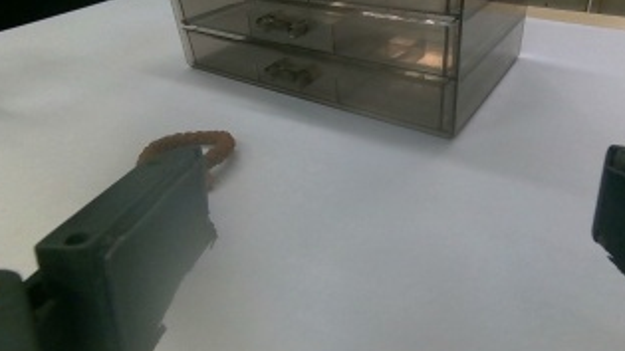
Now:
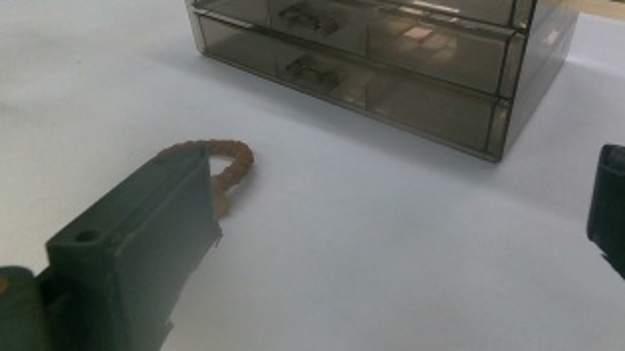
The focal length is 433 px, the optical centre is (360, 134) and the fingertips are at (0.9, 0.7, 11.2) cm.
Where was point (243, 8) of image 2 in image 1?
[225, 20]
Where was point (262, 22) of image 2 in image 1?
[244, 31]
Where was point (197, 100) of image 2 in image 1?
[186, 103]
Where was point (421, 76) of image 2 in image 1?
[382, 66]
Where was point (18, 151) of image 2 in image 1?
[24, 150]
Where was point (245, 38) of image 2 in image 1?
[230, 49]
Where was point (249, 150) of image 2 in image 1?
[231, 137]
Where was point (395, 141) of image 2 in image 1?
[363, 127]
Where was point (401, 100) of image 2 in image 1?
[367, 90]
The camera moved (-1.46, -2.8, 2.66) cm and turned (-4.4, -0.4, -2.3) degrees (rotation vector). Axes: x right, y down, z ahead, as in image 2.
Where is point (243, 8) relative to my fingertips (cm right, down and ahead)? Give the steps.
Same point in image 1: (225, 20)
Lens distortion: small
Without the rotation = (225, 20) rotated by (4.4, 0.4, 2.3) degrees = (231, -22)
Shift in y = -22 - 8 = -30 px
Pixels from centre = -22 - 134 = -156 px
Depth = (focal length × move down - pixels from centre × move ahead) / shift = (433 × (-2.8) - (-156) × 2.66) / (-30) = (-1212.4 - (-414.96)) / (-30) = -797.44 / (-30) = 26.6 cm
Right of the camera = (x - centre x) × depth / focal length = (243 - 360) × 26.6 / 433 = -7.2 cm
Down from the camera = (y - centre y) × depth / focal length = (8 - 134) × 26.6 / 433 = -7.7 cm
From the fingertips = (right, down, depth) - fingertips = (-7.2, -7.7, 26.6) - (0.9, 0.7, 11.2) = (-8.1, -8.4, 15.4) cm
If I closed now, would that point be between the fingertips? no
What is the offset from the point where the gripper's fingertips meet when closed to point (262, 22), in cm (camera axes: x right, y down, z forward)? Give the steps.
Same point in image 1: (244, 31)
Lens distortion: small
Without the rotation = (244, 31) rotated by (4.4, 0.4, 2.3) degrees = (250, -9)
Shift in y = -9 - 22 = -31 px
Pixels from centre = -9 - 134 = -143 px
Depth = (focal length × move down - pixels from centre × move ahead) / shift = (433 × (-2.8) - (-143) × 2.66) / (-31) = (-1212.4 - (-380.38)) / (-31) = -832.02 / (-31) = 26.8 cm
Right of the camera = (x - centre x) × depth / focal length = (262 - 360) × 26.8 / 433 = -6.1 cm
Down from the camera = (y - centre y) × depth / focal length = (22 - 134) × 26.8 / 433 = -6.9 cm
From the fingertips = (right, down, depth) - fingertips = (-6.1, -6.9, 26.8) - (0.9, 0.7, 11.2) = (-7.0, -7.6, 15.6) cm
If I closed now, would that point be between the fingertips? no
